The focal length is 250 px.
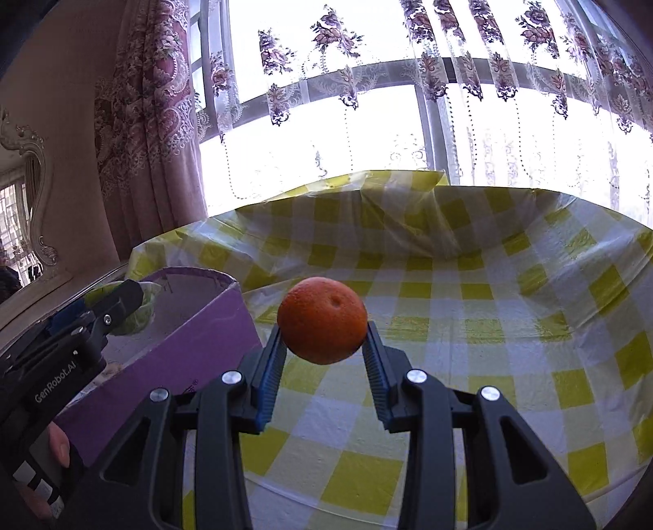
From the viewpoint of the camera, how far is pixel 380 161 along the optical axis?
601 millimetres

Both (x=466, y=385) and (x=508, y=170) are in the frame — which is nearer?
(x=466, y=385)

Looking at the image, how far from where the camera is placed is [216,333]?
0.834ft

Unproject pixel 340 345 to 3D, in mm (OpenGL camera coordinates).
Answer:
(7, -32, -102)

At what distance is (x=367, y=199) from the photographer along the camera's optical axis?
0.54 m

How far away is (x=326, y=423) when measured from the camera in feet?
0.73

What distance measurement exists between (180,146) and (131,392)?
59.2cm

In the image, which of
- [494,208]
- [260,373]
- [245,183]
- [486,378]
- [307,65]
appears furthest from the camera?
[245,183]

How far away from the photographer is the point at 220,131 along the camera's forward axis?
2.106 feet

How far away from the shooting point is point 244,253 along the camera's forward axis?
21.18 inches

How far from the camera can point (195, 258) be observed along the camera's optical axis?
473 millimetres

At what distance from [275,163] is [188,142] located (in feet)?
0.84

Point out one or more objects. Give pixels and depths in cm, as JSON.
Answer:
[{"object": "purple box", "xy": [196, 326], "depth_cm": 22.9}, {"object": "yellow checked tablecloth", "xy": [469, 309], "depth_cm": 34.5}]

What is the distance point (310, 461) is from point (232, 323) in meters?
0.18

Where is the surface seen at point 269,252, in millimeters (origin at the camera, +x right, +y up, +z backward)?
(-134, 38, -589)

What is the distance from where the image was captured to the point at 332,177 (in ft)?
1.98

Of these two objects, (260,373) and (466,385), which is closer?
(260,373)
